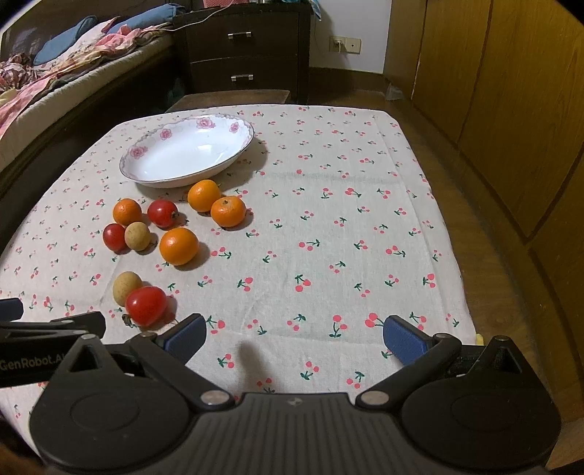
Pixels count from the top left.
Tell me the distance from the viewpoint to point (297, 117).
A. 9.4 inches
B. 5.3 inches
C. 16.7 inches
C
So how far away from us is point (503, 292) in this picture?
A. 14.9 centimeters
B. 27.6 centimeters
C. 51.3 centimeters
C
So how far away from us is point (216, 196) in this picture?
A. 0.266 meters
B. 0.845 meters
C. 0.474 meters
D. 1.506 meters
A
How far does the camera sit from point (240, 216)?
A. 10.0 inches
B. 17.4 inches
A
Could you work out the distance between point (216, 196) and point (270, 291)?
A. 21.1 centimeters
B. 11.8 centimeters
B
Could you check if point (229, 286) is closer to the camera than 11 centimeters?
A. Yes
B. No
B
